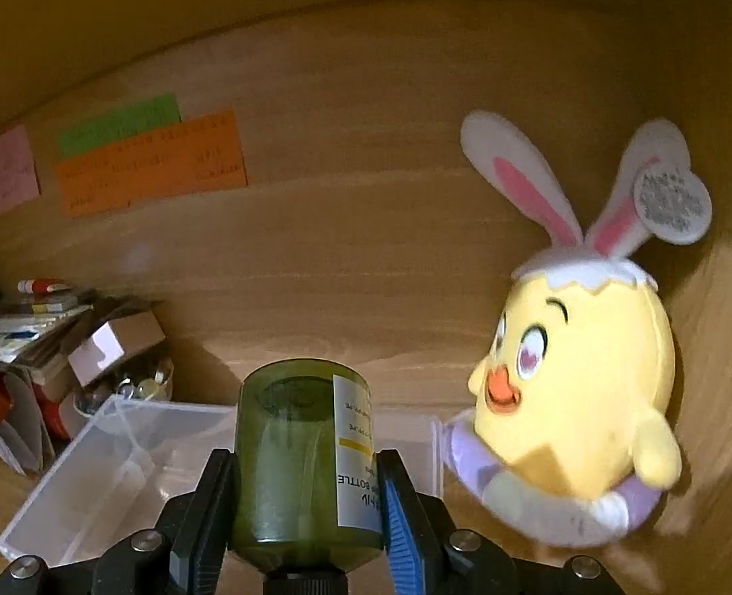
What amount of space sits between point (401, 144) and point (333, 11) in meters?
0.116

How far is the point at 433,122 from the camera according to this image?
0.284 metres

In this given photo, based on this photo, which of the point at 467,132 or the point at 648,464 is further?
the point at 467,132

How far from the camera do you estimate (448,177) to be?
0.299 meters

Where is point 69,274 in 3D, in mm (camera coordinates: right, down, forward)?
(-317, -37, 368)

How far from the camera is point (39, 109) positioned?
0.292 m

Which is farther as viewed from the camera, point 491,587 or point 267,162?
point 267,162

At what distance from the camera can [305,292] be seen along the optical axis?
35.2 centimetres

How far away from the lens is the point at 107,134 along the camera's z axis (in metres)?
0.304

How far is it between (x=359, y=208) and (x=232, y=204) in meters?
0.105

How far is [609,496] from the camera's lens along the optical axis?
0.595 ft

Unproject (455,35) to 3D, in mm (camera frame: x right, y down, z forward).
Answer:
(71, -191, 253)

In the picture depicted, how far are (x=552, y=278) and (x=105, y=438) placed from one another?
33.6 cm

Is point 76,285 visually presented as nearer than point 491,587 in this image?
No

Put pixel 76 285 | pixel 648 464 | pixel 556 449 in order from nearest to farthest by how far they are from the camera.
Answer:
1. pixel 648 464
2. pixel 556 449
3. pixel 76 285

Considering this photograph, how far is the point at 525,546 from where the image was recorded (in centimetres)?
23.5

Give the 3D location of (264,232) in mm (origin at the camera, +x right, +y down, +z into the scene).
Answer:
(-82, -55, 334)

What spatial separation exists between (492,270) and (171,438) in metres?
0.291

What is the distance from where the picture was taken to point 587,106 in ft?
0.842

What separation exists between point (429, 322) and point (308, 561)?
28.1cm

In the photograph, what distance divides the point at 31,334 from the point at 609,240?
44.7cm

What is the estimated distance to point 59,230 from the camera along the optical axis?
347 millimetres

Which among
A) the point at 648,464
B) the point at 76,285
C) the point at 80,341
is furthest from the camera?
the point at 76,285
